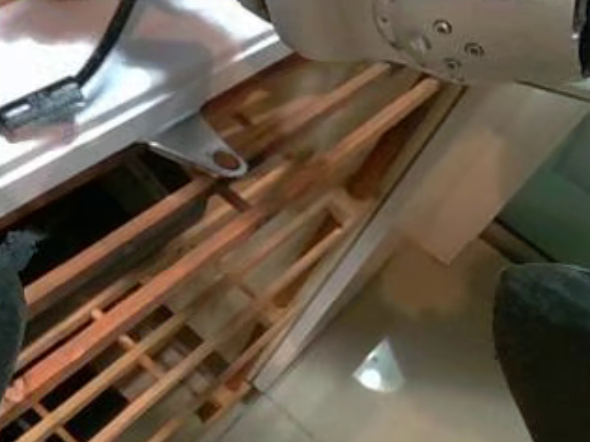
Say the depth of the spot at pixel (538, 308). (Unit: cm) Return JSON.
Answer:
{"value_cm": 9.5}
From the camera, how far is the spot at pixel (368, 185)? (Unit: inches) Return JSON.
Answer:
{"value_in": 26.7}
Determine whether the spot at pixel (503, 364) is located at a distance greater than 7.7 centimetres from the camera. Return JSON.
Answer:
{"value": true}
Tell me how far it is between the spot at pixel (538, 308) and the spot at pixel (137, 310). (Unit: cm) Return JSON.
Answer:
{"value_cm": 23.2}
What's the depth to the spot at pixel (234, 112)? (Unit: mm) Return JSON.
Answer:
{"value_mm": 392}
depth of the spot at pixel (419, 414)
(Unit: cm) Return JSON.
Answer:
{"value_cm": 108.7}
